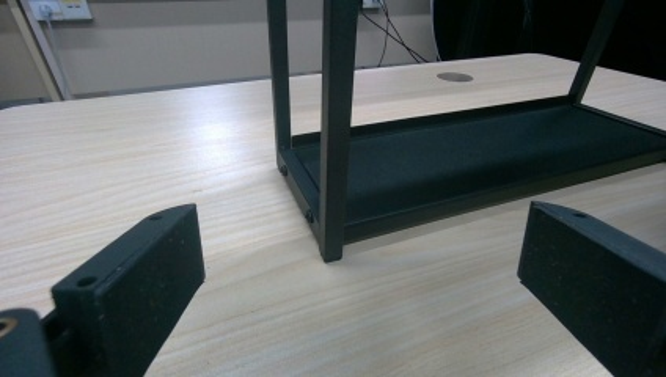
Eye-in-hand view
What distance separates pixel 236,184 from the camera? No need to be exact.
I'd say 18 centimeters.
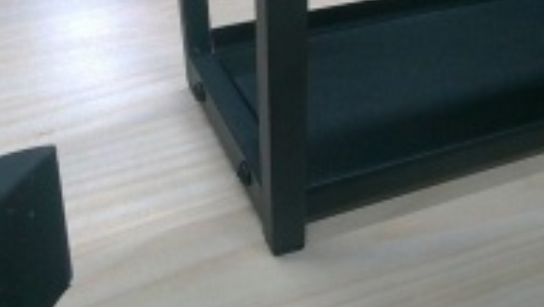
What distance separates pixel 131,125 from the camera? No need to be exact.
I'd say 18 centimeters.
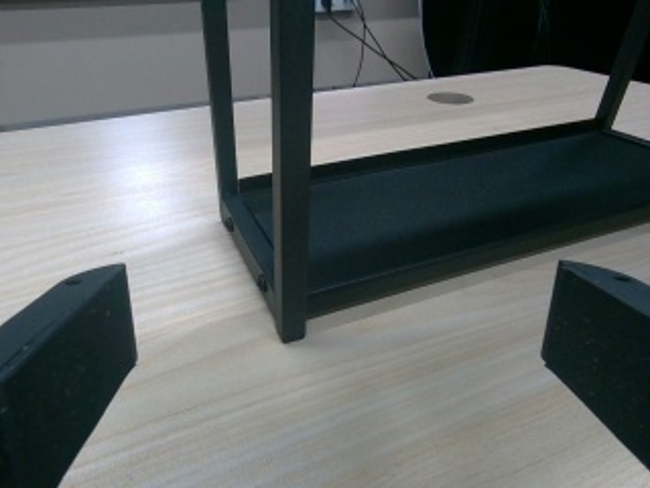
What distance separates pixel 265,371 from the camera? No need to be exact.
I'd say 12 centimeters.
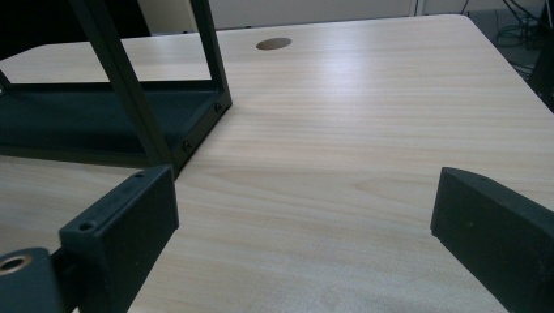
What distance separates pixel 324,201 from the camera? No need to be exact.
I'd say 10 centimeters.
